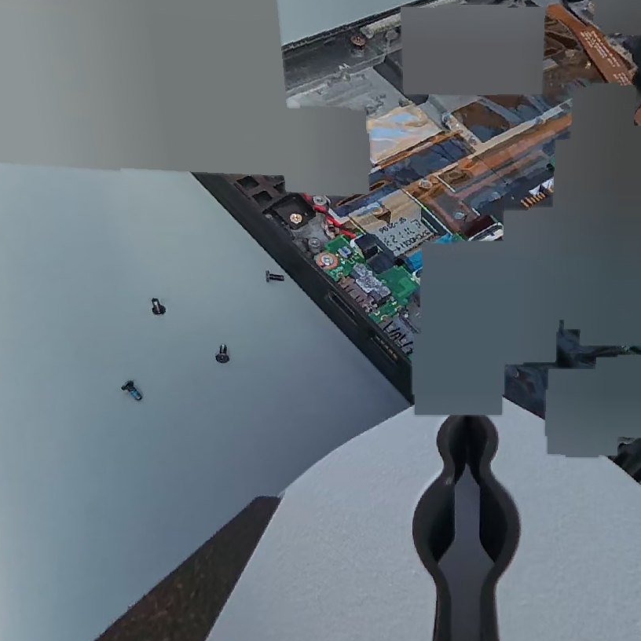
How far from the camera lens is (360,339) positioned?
207 millimetres

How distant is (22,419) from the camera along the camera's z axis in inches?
7.62

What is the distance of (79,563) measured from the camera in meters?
0.169

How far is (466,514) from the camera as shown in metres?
0.174

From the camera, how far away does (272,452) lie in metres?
0.188

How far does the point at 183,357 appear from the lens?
20.7cm
